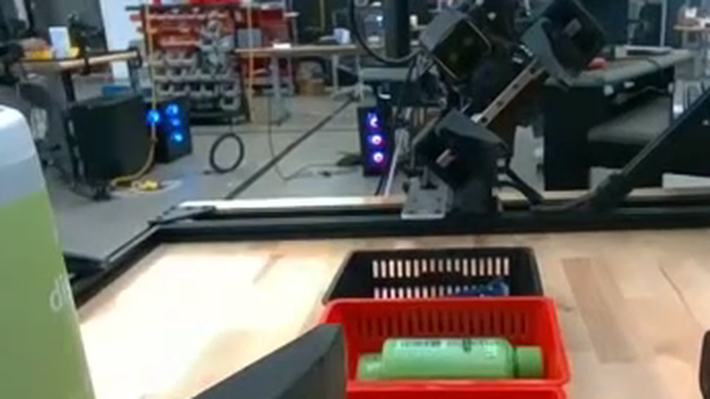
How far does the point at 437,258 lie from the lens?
0.486 meters

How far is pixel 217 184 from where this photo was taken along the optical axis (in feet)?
10.729

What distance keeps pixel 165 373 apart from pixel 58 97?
3544mm

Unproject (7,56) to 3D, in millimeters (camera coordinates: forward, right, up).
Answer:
(3660, -1699, 702)

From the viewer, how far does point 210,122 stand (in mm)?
4001

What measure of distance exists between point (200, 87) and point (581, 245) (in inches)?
142.92

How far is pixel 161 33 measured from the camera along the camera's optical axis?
386.8 cm

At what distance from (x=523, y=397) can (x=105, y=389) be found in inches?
9.62

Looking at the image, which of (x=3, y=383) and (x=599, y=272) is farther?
(x=599, y=272)

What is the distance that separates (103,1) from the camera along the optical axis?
12.720 feet

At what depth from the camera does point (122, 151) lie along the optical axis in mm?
3644

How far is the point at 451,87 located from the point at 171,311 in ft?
0.927

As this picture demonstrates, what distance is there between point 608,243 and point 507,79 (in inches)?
6.39

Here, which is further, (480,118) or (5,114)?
(480,118)

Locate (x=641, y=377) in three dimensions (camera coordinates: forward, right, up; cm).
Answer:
(35.3, 16.2, -10.1)

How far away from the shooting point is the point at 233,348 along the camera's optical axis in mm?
430

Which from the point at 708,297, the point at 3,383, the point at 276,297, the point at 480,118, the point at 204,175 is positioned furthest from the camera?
the point at 204,175

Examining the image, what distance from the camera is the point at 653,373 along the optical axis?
1.166ft

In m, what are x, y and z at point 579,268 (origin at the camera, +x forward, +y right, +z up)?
(0.485, 0.170, -0.052)

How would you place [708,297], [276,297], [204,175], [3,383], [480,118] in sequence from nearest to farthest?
1. [3,383]
2. [708,297]
3. [276,297]
4. [480,118]
5. [204,175]

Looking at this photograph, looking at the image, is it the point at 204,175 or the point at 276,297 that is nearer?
the point at 276,297

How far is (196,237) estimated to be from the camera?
619mm

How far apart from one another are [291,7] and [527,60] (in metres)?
3.389
